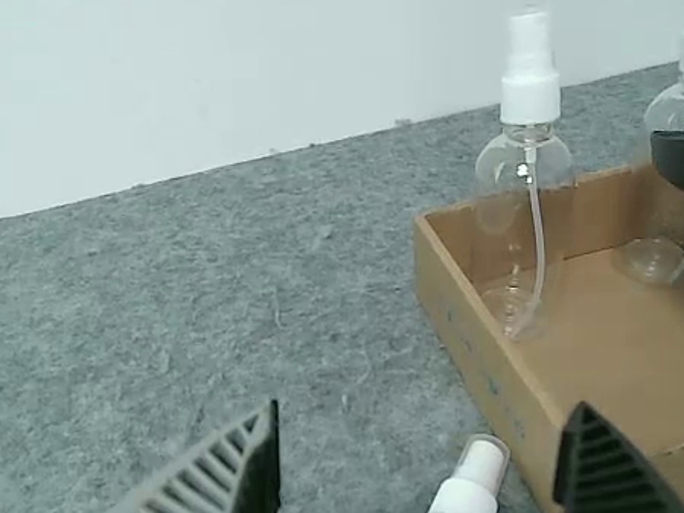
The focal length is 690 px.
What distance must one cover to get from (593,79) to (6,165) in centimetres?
40.8

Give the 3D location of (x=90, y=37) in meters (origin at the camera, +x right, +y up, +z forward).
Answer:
(-0.144, 0.126, 0.410)

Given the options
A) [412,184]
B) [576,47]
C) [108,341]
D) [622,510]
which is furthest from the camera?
[576,47]

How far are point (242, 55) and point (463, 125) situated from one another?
14.9cm

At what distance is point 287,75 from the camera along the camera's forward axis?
1.485ft

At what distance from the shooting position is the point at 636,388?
0.276m

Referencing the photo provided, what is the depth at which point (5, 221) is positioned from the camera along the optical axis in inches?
16.93

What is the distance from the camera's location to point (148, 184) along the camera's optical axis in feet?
1.476

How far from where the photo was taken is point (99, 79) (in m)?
0.422

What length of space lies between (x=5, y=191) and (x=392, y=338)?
0.895 ft

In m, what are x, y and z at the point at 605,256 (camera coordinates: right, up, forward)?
(0.131, 0.000, 0.341)

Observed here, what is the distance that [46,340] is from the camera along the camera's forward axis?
0.334m

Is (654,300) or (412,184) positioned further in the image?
(412,184)

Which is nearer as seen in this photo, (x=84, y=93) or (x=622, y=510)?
(x=622, y=510)

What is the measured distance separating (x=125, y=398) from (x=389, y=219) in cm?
16.8

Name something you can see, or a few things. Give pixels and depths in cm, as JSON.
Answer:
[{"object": "plain white wall", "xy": [172, 40], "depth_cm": 42.3}]

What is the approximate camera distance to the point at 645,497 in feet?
0.309

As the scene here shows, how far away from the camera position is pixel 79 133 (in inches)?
17.01
